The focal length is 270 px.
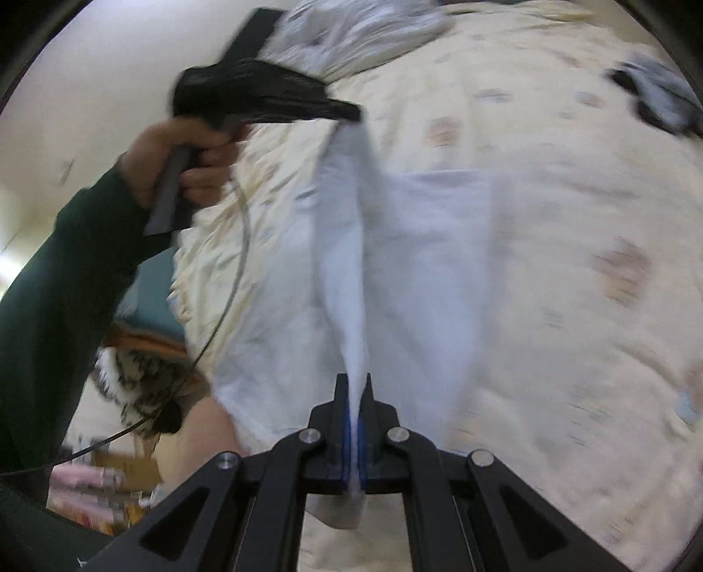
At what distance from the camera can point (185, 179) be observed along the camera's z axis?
0.14 meters

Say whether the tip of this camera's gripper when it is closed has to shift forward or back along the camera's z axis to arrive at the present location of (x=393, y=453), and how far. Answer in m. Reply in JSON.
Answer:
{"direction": "back", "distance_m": 0.054}

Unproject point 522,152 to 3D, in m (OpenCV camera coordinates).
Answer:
(0.203, -0.185, 0.236)

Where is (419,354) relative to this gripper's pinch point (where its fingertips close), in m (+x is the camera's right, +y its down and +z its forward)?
(0.058, 0.004, 0.099)

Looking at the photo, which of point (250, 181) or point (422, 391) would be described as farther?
point (250, 181)

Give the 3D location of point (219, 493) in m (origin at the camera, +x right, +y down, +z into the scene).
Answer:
(-0.035, 0.048, 0.052)

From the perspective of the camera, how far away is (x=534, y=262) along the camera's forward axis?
7.71 inches

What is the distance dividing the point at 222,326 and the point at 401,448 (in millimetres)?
414

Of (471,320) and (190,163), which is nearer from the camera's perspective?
(190,163)

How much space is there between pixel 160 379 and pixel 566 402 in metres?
0.67

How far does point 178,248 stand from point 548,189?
823 millimetres

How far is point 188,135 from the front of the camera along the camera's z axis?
0.12 metres

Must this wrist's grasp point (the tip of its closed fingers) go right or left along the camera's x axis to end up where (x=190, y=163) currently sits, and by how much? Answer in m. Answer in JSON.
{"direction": "left", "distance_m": 0.106}

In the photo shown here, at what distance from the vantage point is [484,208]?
24.3 centimetres

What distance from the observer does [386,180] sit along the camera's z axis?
1.103 feet

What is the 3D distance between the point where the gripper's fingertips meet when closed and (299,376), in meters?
0.19

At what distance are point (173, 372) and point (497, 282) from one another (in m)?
0.62

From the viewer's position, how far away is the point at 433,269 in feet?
0.82

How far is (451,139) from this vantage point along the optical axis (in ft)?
0.99

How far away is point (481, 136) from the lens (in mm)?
276

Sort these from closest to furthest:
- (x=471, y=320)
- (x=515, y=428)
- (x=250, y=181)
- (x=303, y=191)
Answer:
1. (x=515, y=428)
2. (x=471, y=320)
3. (x=303, y=191)
4. (x=250, y=181)

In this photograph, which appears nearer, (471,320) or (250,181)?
(471,320)

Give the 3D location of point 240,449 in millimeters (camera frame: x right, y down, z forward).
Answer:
(-151, 191, 309)

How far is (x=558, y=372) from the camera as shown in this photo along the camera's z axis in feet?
0.52

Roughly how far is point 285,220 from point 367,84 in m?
0.46

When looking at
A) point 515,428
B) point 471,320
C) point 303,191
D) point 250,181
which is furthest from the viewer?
point 250,181

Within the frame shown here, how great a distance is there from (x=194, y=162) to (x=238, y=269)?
1.122 feet
